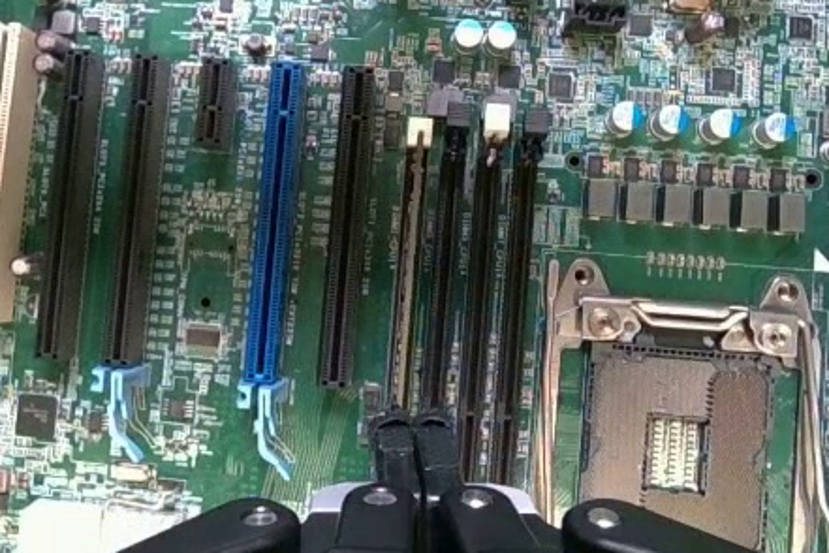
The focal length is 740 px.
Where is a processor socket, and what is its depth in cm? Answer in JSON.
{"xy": [677, 420], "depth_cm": 20.2}
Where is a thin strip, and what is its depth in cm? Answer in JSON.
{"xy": [408, 271], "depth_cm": 20.8}
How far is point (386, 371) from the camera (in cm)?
21.0
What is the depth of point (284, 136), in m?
0.21
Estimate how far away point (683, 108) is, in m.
0.20
